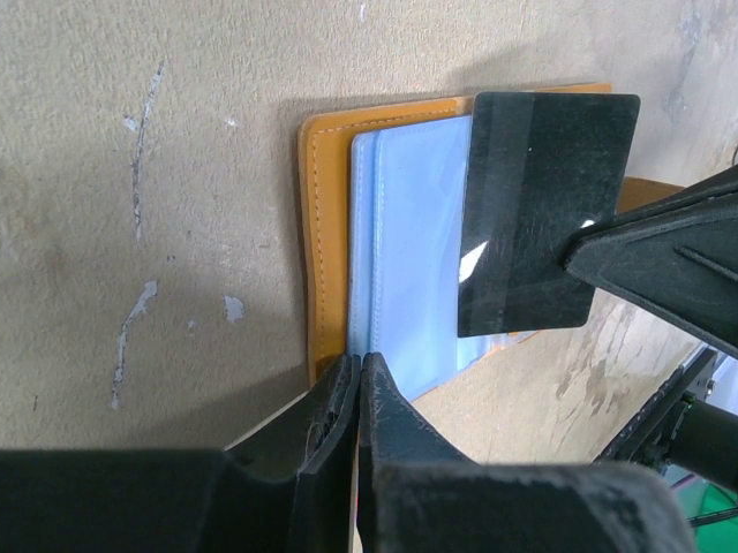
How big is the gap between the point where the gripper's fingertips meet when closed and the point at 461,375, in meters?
0.069

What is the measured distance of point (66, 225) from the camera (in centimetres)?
9.6

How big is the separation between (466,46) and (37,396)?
0.145 m

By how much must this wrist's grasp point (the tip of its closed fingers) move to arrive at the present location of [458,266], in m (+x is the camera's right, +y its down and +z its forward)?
(0.032, -0.030, 0.016)

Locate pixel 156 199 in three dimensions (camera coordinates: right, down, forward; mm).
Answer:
(-45, -16, 106)

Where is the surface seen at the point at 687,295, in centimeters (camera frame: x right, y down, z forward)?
(11.4, 0.7, 17.2)

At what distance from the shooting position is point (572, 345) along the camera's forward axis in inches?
10.61

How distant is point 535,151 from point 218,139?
0.101 metres

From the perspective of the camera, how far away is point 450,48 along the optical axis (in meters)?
0.148

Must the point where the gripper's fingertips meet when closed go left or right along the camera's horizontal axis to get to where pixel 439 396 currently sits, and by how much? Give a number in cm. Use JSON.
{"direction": "right", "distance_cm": 3.1}

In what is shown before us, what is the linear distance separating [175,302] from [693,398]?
465 mm

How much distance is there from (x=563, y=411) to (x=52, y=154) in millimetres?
282

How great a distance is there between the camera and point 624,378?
346mm

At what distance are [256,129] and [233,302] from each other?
0.138ft

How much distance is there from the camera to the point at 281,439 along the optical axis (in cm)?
8.1

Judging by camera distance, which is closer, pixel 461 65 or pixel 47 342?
pixel 47 342

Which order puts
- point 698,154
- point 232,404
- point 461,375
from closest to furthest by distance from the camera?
point 232,404 → point 461,375 → point 698,154

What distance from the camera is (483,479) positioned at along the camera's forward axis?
3.1 centimetres

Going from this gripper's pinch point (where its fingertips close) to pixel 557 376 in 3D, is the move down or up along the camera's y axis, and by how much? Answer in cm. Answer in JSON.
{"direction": "down", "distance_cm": 2.8}

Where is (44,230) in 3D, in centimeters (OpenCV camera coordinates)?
(-6.1, -0.8, 9.4)

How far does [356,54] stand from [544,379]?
0.647ft

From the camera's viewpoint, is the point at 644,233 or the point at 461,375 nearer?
the point at 644,233

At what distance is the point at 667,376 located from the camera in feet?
1.389

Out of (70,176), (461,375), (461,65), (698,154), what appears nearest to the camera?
(70,176)

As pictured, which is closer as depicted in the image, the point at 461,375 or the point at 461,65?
the point at 461,65

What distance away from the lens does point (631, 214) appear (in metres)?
0.169

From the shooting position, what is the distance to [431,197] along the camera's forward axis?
0.483 feet
